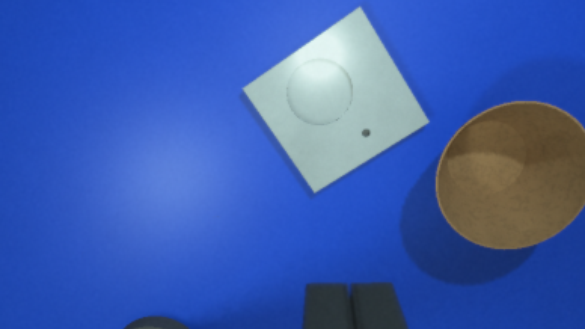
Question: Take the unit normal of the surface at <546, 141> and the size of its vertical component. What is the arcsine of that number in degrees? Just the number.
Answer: 24

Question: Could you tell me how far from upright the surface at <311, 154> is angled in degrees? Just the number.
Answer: 90

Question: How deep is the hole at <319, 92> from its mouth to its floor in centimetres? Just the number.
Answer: 0.3

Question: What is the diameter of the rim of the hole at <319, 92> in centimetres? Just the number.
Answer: 5.3

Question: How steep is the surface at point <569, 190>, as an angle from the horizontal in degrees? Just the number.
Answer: 69

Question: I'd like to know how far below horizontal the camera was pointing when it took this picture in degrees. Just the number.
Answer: 74

